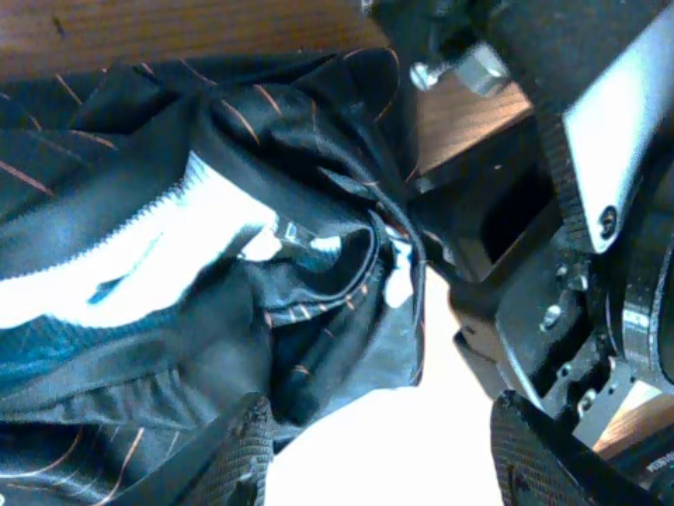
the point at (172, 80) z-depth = 6 inches
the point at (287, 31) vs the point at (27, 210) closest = The point at (27, 210)
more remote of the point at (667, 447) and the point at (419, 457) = The point at (667, 447)
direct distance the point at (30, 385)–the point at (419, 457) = 8 inches
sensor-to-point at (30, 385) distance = 6 inches
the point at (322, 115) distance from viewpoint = 6 inches
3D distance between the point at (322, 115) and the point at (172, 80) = 2 inches
